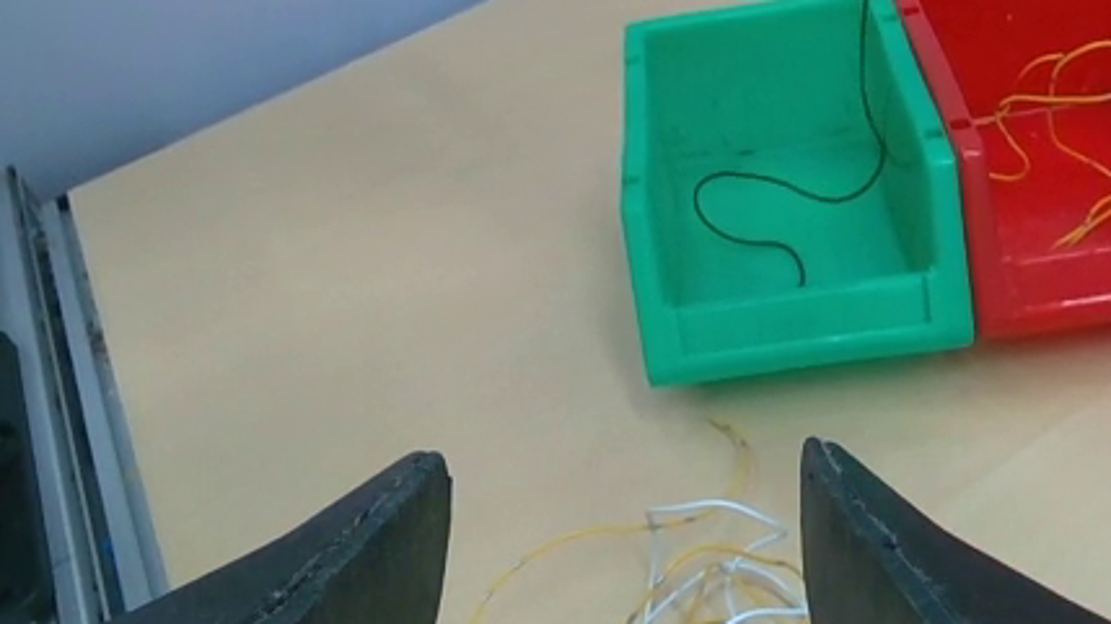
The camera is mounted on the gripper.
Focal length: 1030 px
| width across the green plastic bin at (747, 86) | 11.9 cm. |
| camera depth of the green plastic bin at (747, 86) | 48.1 cm. |
